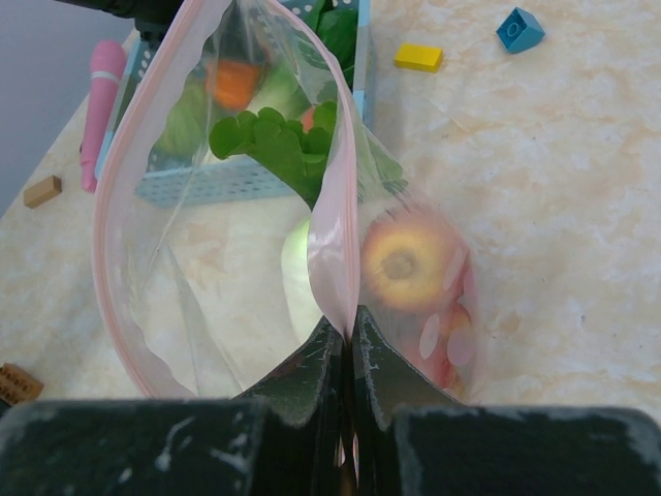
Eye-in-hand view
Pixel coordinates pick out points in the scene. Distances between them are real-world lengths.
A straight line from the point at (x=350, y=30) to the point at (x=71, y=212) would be 16.9 inches long.
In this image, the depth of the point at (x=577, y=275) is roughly 14.4 inches.
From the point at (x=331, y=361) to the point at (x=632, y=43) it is 19.8 inches.
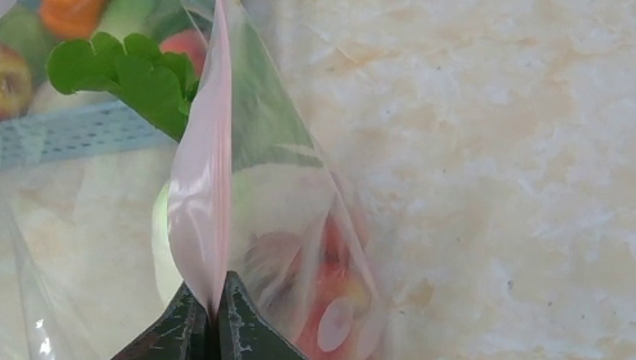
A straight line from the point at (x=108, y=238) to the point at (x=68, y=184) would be 2.9 inches long.
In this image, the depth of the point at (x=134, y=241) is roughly 17.6 inches.
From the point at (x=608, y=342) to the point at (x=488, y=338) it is 2.7 inches.
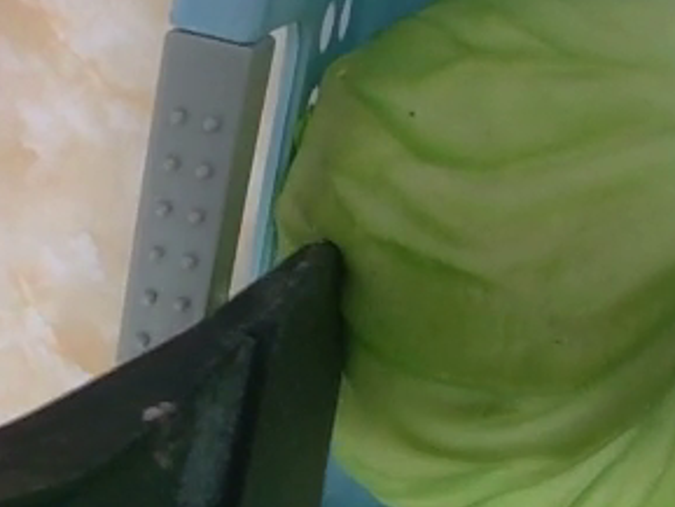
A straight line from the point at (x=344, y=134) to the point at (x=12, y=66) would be 4.3 inches long.
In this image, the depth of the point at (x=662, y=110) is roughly 5.1 inches.
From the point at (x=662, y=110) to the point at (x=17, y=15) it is 5.6 inches.
